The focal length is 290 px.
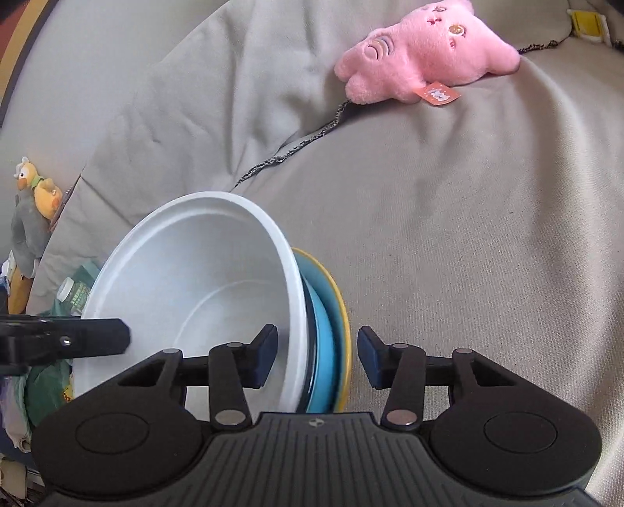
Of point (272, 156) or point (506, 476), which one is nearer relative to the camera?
point (506, 476)

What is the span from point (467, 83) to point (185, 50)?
0.421 meters

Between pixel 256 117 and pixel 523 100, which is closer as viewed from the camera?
pixel 523 100

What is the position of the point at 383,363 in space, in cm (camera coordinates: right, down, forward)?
(2.3, 3.5, 9.4)

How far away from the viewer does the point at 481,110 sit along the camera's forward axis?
226mm

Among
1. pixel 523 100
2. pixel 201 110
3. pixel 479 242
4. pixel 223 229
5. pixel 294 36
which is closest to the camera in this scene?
pixel 223 229

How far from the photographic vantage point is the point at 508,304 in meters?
0.134

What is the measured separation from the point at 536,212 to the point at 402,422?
16.8cm

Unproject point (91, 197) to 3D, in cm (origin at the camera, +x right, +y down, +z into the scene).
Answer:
(-53.0, -15.3, 52.3)

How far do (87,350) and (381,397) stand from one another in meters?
0.156

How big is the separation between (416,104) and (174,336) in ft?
1.145

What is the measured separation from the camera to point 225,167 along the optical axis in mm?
483

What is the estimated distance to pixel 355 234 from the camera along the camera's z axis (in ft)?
0.774

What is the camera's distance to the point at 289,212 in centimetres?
31.9

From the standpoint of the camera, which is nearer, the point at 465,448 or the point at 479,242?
the point at 465,448

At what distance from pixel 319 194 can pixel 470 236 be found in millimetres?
173

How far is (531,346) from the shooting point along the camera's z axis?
114 millimetres

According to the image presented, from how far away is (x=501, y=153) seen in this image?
0.188 meters

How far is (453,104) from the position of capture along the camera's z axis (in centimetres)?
25.9

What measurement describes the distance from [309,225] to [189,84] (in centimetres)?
34.1

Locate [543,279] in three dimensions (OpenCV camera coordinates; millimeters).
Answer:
(126, 10, 126)

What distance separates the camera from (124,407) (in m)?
0.051

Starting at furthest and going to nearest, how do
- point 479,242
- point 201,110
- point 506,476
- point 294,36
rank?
point 201,110 > point 294,36 > point 479,242 > point 506,476
